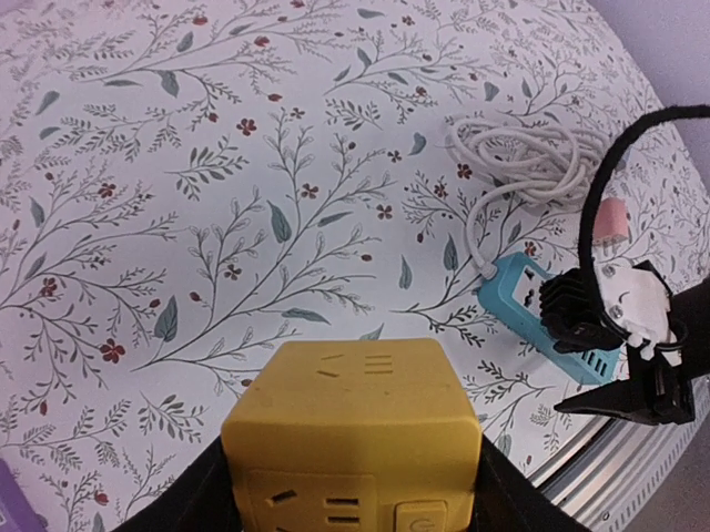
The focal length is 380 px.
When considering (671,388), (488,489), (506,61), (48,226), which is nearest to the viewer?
(488,489)

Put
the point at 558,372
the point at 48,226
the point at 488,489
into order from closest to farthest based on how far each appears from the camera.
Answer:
the point at 488,489 → the point at 48,226 → the point at 558,372

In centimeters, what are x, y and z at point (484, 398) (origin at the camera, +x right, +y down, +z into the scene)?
(10.9, 11.4, 28.6)

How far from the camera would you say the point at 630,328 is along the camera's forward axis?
0.511 ft

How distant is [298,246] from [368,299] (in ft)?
0.217

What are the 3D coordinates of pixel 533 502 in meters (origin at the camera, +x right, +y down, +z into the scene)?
(0.036, 0.048, 0.058)

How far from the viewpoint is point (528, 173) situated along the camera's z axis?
344 mm

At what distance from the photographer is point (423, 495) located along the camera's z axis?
7.5 cm

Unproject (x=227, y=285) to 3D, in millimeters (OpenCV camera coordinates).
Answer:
(-90, 18, 263)

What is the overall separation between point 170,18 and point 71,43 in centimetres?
11.3

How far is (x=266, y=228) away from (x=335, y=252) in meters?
0.055

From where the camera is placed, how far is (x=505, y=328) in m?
0.305

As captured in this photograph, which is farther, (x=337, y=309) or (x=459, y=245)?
(x=459, y=245)

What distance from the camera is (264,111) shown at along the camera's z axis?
11.91 inches

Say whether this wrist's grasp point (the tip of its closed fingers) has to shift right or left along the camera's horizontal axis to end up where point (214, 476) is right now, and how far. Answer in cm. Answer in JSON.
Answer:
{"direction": "left", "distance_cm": 3.1}

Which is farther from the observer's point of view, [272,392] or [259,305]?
[259,305]

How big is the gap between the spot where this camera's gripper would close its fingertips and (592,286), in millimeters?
135

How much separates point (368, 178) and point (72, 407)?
298 millimetres

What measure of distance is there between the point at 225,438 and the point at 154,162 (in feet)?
0.862

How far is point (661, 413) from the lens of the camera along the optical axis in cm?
15.4

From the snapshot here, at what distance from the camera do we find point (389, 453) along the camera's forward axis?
0.242 feet

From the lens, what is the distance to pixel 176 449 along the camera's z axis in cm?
22.6

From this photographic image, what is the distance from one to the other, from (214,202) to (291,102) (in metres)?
0.113

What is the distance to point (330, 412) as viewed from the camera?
0.079 meters

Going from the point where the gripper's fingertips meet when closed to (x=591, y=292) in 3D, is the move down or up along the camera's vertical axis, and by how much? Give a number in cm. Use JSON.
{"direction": "up", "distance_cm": 3.8}

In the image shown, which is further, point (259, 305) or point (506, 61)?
point (506, 61)

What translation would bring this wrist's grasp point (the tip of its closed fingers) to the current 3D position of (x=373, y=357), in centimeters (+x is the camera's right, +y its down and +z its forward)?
(0.6, -2.3, 2.2)
